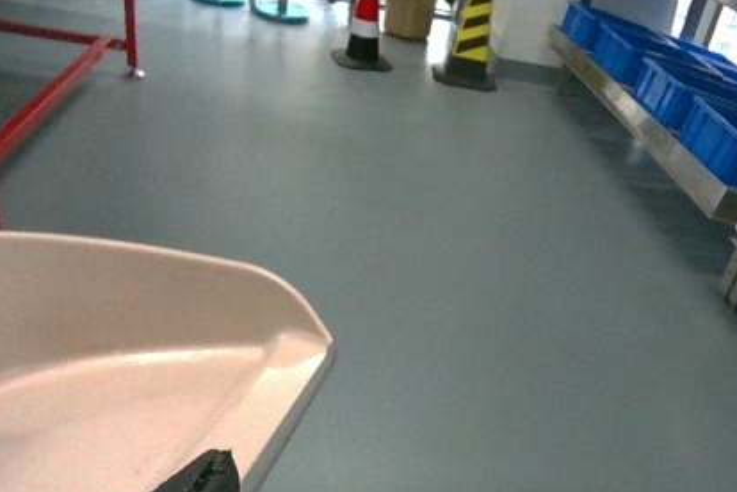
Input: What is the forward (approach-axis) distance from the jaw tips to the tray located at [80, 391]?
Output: 12.8 cm
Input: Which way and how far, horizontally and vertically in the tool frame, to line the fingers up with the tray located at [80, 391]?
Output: 15.2 cm left, 8.9 cm down
